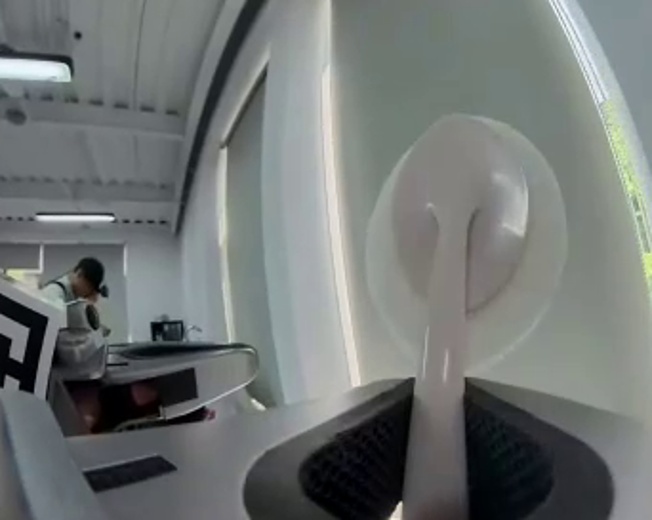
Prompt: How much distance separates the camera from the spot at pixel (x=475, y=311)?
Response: 0.109 m, roughly.

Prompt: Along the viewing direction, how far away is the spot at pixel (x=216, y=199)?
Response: I'd say 2.639 m.

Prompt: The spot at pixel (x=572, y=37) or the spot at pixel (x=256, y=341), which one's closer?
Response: That would be the spot at pixel (x=572, y=37).

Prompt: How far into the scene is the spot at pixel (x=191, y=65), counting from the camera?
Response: Its depth is about 2.102 m.

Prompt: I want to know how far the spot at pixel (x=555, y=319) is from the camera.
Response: 0.385 m from the camera.

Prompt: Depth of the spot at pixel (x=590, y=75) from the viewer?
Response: Around 0.287 m.

